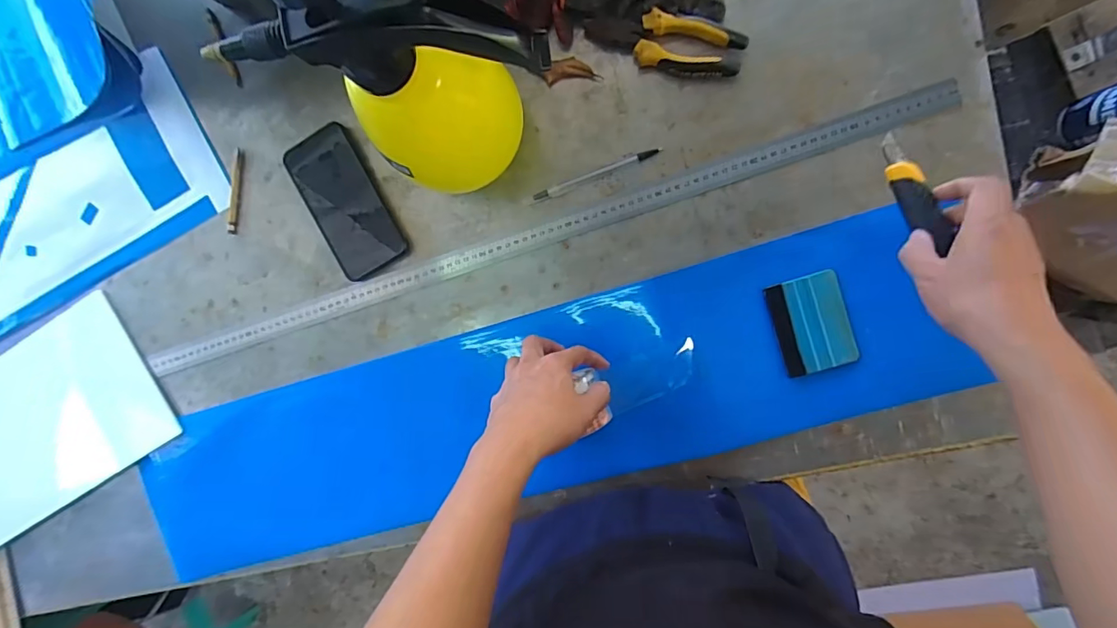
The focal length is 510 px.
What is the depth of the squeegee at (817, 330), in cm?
52.4
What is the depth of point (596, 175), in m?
0.537
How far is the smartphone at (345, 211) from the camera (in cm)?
57.6
